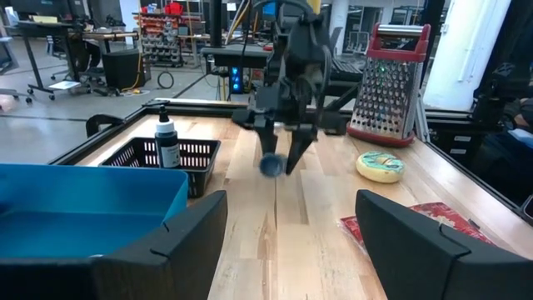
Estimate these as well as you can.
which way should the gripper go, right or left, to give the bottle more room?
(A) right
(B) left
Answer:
(A)
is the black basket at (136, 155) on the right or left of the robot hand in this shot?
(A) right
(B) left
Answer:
(B)
